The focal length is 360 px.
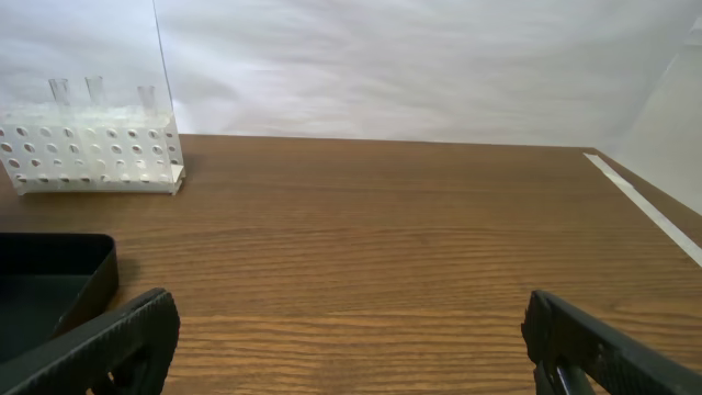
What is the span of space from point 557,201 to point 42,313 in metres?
0.593

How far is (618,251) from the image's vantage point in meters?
0.419

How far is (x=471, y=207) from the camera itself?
18.68 inches

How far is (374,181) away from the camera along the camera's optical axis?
1.685 feet

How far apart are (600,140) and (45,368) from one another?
2.773ft

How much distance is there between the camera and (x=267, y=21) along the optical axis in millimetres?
520

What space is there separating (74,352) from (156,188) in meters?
0.422

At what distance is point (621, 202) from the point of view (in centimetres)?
52.1

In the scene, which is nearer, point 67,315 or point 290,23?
point 67,315

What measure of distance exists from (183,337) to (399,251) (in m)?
0.219

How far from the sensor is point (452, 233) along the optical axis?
1.389ft

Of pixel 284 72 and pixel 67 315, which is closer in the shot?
pixel 67 315

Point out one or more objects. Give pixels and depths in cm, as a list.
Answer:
- white backdrop (417, 66): 57.8 cm
- rack (93, 154): 41.0 cm

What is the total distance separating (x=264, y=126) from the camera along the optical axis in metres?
0.610

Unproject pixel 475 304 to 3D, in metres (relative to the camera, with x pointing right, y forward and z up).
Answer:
(0.115, 0.331, -0.096)

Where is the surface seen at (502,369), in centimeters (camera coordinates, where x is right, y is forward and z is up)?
(11.8, 27.6, -13.0)

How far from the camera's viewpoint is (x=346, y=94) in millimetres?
593

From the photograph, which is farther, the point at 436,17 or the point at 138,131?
the point at 436,17
